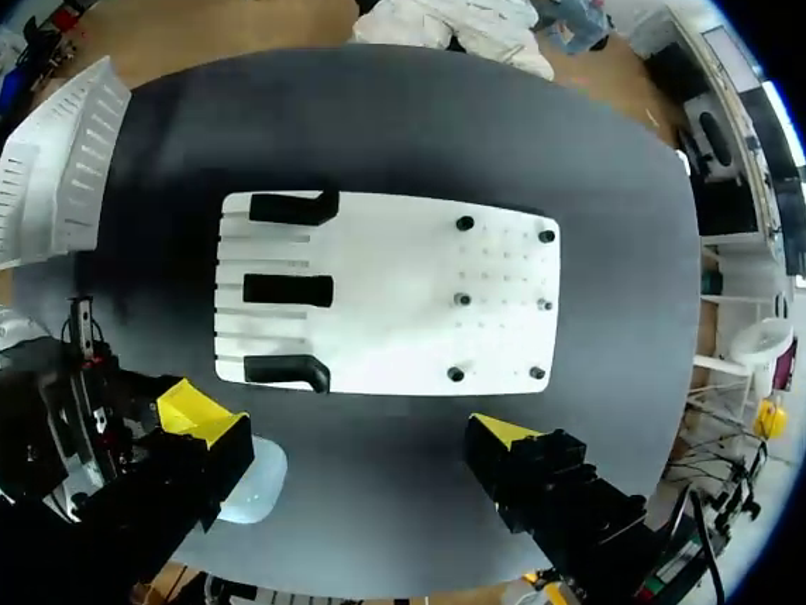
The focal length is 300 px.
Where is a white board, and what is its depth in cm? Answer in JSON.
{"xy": [396, 326], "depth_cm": 23.0}
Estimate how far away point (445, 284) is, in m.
0.229
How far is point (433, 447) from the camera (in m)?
0.246
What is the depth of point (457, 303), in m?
0.227
